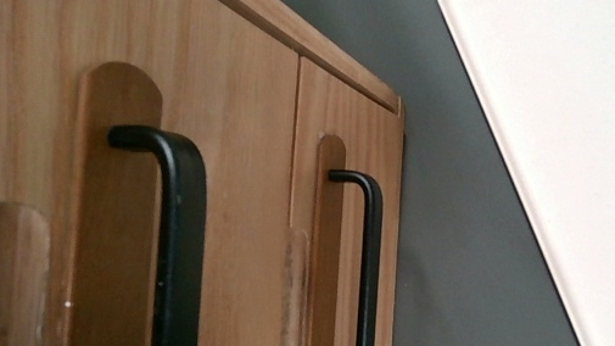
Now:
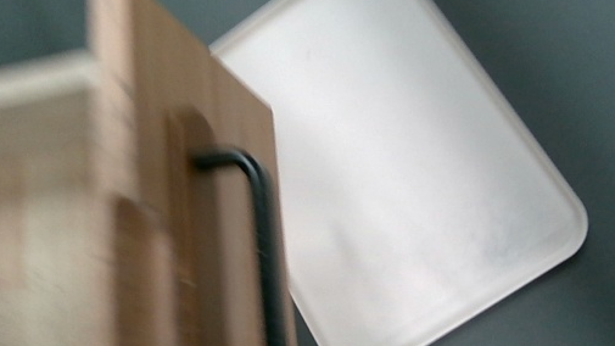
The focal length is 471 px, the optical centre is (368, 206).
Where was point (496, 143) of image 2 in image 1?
out of view
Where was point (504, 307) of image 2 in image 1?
out of view
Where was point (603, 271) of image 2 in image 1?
out of view
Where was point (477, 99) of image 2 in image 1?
out of view
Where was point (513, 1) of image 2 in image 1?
out of view
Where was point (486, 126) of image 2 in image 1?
out of view
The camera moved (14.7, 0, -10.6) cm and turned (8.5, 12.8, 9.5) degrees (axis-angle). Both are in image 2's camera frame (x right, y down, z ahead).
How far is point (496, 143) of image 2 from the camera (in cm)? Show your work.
Same point in image 1: out of view, so can't triangulate
Depth ≈ 45.0 cm
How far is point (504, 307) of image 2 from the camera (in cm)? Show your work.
Same point in image 1: out of view, so can't triangulate
Depth ≈ 42.9 cm
